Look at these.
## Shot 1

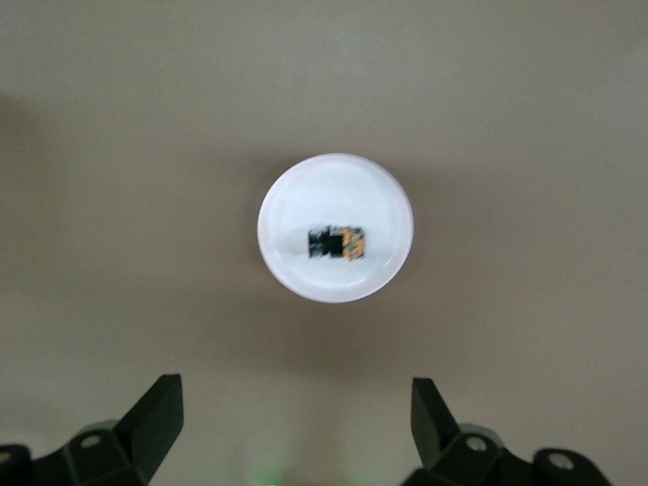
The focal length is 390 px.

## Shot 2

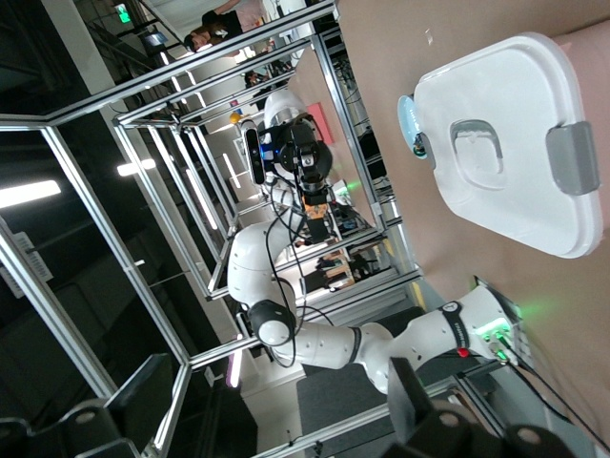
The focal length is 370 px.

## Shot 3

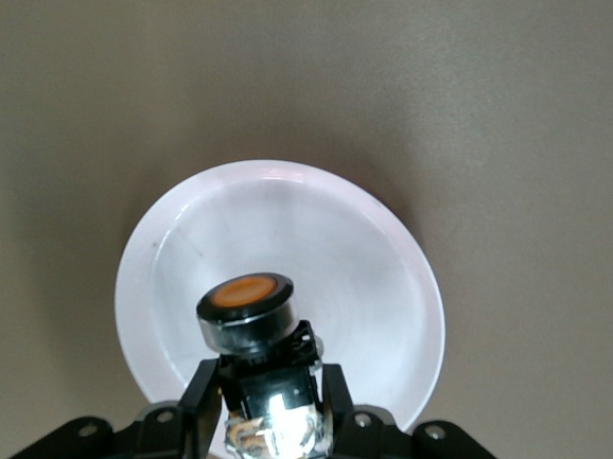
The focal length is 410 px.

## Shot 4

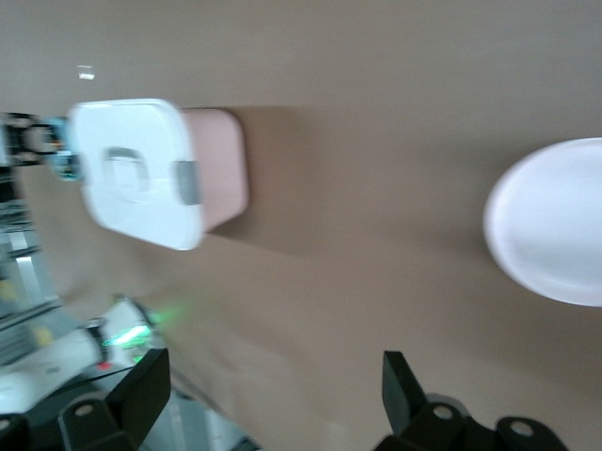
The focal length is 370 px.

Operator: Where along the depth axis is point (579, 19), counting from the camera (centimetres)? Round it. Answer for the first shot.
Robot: 41 cm.
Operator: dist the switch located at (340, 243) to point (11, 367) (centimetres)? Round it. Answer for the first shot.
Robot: It's about 52 cm.
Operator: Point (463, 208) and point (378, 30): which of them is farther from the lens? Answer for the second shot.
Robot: Point (378, 30), I'd say.
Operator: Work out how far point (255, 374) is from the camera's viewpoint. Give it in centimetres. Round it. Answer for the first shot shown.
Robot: I'd estimate 56 cm.
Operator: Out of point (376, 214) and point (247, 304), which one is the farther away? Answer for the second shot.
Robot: Point (376, 214) lies farther out.
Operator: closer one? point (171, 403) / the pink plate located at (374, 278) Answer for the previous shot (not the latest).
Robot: Point (171, 403) is closer.
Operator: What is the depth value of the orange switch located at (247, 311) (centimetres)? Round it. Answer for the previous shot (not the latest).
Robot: Depth: 14 cm.
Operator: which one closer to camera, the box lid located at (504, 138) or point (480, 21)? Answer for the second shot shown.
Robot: I'd say the box lid located at (504, 138).
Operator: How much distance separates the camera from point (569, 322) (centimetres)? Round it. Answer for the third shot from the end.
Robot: 70 cm, roughly.
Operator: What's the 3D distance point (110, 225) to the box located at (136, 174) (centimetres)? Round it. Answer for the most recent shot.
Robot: They're about 17 cm apart.
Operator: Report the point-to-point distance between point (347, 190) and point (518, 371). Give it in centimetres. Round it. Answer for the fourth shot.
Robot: Best guess: 34 cm.
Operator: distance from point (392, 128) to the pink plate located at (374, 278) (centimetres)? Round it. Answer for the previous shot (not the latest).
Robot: About 8 cm apart.
